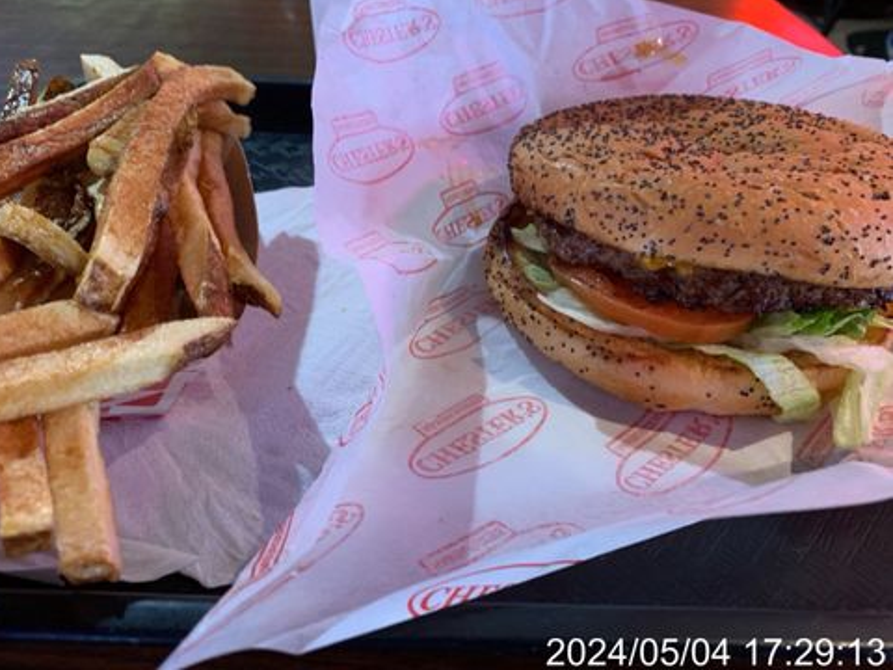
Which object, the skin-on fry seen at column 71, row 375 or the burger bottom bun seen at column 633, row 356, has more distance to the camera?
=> That would be the burger bottom bun.
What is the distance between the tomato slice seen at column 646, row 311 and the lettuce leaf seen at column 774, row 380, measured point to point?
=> Looks like 44 millimeters.
